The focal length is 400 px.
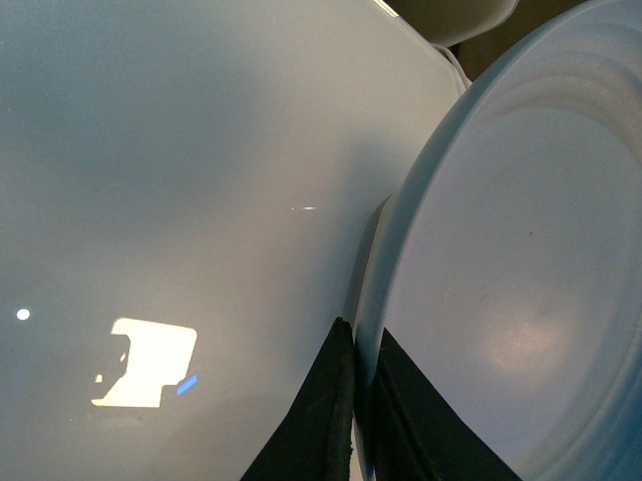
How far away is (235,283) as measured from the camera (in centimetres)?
39.0

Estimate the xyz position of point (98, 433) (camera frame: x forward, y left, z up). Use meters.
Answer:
(0.319, 0.178, -0.151)

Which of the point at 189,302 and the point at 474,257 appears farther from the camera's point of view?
the point at 189,302

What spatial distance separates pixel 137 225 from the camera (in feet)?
1.109

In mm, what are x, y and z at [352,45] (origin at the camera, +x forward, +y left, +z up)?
(477, -38, 241)

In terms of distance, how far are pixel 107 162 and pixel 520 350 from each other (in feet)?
1.056

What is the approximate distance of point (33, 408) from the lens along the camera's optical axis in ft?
0.962

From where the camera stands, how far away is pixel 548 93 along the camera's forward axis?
0.416ft

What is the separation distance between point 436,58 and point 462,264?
538mm

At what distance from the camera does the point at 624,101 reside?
0.144 meters

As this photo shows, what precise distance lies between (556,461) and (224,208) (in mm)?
316

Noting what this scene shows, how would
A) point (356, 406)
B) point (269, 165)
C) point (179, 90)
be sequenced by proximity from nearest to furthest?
point (356, 406) → point (179, 90) → point (269, 165)

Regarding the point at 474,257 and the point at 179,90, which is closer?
the point at 474,257

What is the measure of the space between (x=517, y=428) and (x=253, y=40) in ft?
1.311

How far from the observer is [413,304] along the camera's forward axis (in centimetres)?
11.7

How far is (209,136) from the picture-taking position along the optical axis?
376 millimetres

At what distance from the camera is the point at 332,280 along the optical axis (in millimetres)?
460

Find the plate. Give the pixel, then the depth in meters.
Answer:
[522,291], 0.142 meters
